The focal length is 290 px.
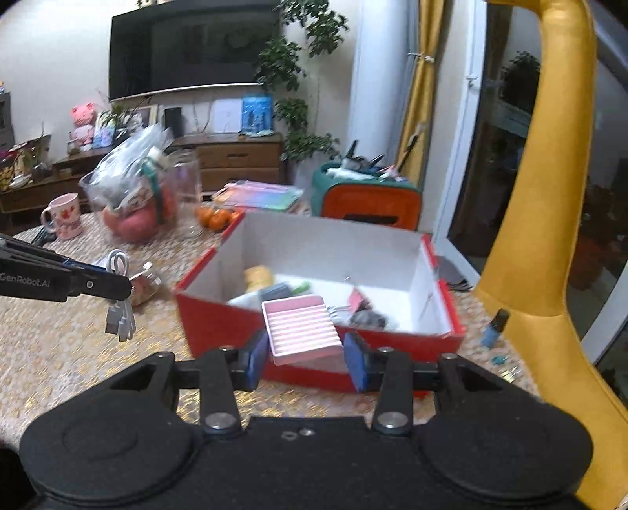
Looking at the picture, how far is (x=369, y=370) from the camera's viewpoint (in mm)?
92

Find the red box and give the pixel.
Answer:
(251, 326)

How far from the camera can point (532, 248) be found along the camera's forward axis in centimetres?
38.5

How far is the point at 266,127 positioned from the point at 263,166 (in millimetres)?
378

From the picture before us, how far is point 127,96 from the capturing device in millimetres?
1483

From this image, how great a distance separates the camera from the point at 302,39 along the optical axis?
1.40 metres

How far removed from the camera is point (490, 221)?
5.574 ft

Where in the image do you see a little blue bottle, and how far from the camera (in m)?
(495,328), 0.344 m

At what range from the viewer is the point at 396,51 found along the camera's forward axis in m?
1.19

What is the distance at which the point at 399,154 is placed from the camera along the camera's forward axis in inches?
57.07

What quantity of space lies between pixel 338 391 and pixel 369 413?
43mm

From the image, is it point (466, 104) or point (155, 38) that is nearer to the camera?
point (466, 104)

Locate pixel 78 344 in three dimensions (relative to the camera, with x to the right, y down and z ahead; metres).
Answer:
(-0.324, 0.108, 0.307)

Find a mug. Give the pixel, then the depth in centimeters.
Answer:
(63, 216), 50.5 centimeters

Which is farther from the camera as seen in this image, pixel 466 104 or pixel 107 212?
pixel 466 104

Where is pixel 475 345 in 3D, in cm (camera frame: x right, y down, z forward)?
(24.3, 11.3, 36.7)

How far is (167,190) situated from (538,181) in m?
0.66

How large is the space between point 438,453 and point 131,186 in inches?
24.00

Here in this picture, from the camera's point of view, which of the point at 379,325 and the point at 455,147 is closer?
the point at 379,325

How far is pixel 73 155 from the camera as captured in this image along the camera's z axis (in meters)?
1.50

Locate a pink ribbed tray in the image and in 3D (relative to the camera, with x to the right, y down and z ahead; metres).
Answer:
(300, 328), at (-0.004, 0.030, 0.147)
